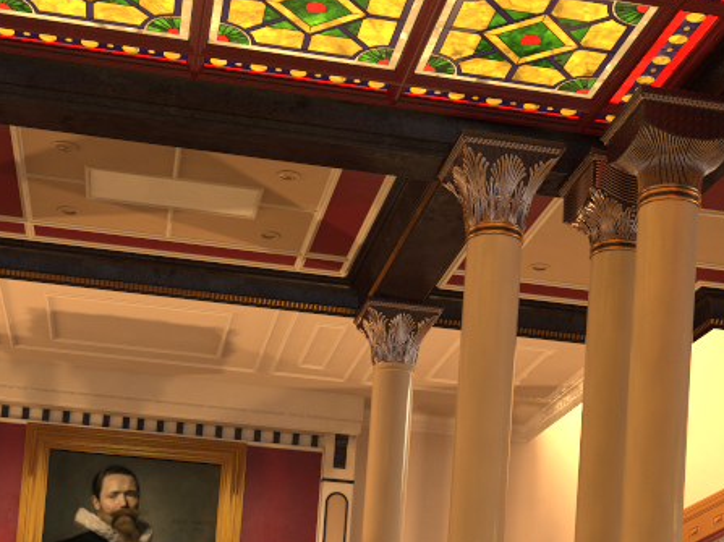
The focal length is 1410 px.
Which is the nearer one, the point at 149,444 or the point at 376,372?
the point at 376,372

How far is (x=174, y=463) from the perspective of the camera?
16.5m

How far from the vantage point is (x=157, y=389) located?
53.6ft

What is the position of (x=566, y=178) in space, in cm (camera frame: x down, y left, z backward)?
(-57, -132, -974)

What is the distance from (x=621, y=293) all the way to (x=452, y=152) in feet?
4.58

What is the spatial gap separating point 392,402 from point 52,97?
4135mm

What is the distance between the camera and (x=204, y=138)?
375 inches

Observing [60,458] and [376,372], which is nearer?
[376,372]

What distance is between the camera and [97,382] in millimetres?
16242

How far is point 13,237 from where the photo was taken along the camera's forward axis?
1216cm

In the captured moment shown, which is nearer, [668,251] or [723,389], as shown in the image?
[668,251]

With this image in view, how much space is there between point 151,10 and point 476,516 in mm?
3484

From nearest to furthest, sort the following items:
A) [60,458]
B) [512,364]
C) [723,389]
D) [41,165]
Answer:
[512,364]
[41,165]
[60,458]
[723,389]

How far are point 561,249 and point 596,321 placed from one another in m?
2.64

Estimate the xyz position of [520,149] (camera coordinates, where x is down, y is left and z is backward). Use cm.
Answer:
(-72, -96, -923)

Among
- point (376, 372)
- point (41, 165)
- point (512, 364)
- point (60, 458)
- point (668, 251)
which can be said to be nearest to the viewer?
point (668, 251)

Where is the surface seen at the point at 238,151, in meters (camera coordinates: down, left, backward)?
(-0.74, 0.82, -9.67)

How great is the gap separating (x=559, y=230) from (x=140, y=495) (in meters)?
6.95

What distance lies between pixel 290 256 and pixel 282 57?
134 inches

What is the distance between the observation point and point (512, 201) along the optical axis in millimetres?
9233

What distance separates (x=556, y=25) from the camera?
8.58 meters

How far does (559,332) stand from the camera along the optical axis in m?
13.0

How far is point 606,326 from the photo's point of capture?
30.0 feet
